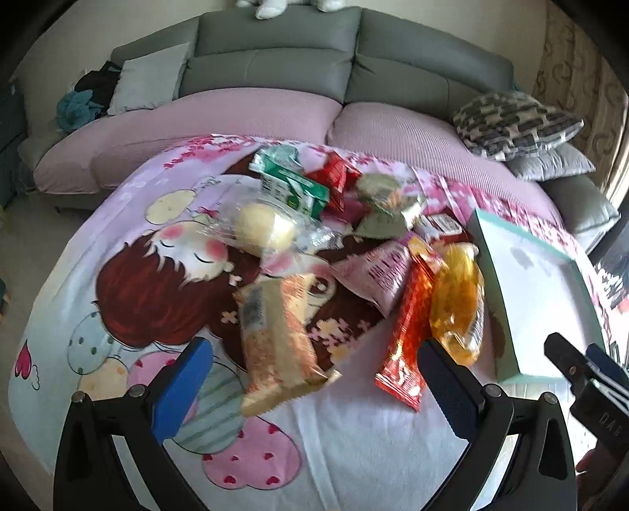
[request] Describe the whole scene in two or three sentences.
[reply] A table in a living room is draped in a colourful cloth printed with a cartoon character, and a group of wrapped snacks sits in the middle beside an open shallow box. Black gripper parts stick in from the bottom and right edges. Behind the table is a grey sofa with pink covers and several cushions, next to a patterned curtain.
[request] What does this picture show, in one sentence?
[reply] A pile of packaged snacks lies on a round table covered with a cartoon-print cloth, with black gripper jaws reaching in from the bottom and a sofa behind.
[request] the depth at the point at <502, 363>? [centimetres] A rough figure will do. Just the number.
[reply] 16
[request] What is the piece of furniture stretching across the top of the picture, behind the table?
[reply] A sofa
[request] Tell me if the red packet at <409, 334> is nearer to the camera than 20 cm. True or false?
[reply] true
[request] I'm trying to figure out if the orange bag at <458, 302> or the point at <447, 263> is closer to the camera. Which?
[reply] orange bag at <458, 302>
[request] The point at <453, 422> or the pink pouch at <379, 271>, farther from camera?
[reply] pink pouch at <379, 271>
